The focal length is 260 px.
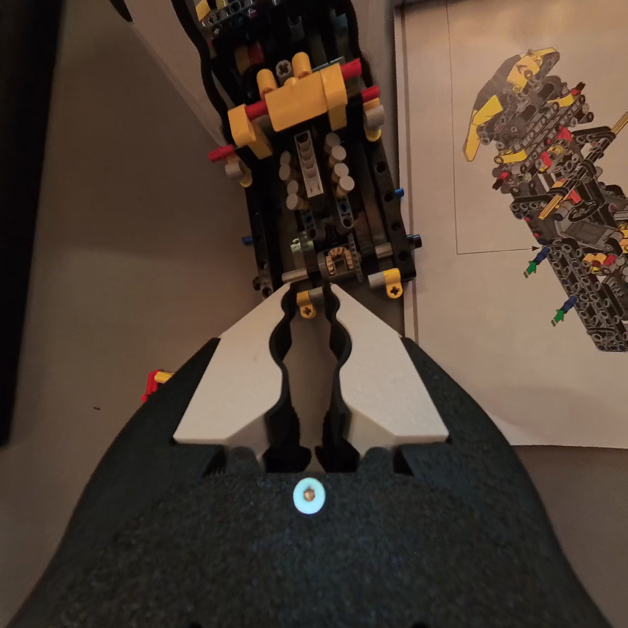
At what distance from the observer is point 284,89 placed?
0.356 feet

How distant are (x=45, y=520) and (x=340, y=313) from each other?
28.8 cm

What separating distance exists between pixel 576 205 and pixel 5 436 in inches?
16.64

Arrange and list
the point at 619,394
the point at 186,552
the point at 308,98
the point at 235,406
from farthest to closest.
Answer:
the point at 619,394, the point at 308,98, the point at 235,406, the point at 186,552

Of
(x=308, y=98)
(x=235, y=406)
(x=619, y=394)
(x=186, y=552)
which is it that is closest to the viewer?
(x=186, y=552)

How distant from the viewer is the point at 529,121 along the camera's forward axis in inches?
5.78

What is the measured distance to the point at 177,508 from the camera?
4.8 cm

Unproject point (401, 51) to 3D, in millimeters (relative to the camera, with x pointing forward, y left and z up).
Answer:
(159, -53, 158)

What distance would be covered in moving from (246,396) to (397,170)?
0.522ft

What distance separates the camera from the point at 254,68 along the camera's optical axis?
0.467ft

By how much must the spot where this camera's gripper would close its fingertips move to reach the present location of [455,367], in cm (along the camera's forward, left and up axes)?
(0.0, -8.3, -4.6)

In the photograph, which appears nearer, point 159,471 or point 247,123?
point 159,471

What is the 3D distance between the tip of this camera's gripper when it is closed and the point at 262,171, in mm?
75

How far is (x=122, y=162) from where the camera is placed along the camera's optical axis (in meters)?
0.197

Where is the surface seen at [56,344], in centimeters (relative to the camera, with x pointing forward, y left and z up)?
(20.5, 20.1, -2.4)

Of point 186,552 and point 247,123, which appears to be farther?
point 247,123

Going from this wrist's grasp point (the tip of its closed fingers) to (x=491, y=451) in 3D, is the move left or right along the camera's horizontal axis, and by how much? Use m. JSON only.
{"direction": "right", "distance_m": 0.041}

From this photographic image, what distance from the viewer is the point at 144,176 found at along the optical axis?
193 millimetres

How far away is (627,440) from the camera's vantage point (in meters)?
0.137

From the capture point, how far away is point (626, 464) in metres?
0.138

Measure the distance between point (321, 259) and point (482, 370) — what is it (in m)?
0.112

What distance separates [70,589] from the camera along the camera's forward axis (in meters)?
0.041

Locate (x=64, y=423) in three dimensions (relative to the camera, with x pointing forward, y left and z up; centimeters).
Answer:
(20.3, 19.2, -8.4)

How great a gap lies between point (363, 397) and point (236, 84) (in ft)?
0.628

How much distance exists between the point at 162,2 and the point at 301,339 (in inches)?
6.38

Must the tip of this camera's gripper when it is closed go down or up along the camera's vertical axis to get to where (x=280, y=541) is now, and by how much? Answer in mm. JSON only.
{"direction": "down", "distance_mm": 53}

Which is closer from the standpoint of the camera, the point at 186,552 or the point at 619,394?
the point at 186,552
